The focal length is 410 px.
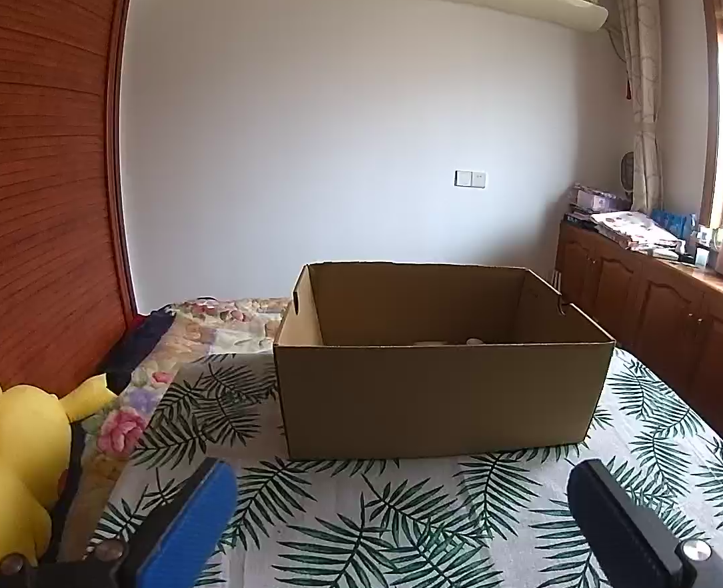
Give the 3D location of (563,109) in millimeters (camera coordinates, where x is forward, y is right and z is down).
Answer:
(1975, 1107, -1096)

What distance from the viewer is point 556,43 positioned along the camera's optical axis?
6.030 ft

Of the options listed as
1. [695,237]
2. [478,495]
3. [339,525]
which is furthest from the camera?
[695,237]

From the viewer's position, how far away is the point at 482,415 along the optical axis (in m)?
0.342

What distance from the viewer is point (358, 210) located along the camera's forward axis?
2139 millimetres

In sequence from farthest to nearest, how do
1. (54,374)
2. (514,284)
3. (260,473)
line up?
(54,374) > (514,284) > (260,473)

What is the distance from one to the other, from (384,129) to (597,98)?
4.249 feet

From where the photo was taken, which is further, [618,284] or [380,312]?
[618,284]

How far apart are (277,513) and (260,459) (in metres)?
0.071

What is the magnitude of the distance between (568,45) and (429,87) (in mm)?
904

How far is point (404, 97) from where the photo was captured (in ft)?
6.383

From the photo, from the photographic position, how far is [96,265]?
39.43 inches

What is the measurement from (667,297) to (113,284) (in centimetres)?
201.3

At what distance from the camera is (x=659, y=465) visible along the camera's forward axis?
1.037 ft

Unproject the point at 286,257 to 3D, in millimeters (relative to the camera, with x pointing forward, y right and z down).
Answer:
(2199, -405, -201)

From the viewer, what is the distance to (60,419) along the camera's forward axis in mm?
519

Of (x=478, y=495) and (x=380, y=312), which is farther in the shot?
(x=380, y=312)

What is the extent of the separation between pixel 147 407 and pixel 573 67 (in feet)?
8.297

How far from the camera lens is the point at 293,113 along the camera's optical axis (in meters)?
1.938

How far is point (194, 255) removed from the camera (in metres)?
2.151

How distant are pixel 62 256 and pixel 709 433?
4.284 feet

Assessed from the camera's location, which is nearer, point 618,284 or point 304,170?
point 618,284

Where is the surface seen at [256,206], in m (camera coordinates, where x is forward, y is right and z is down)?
(2.089, -0.557, -0.468)
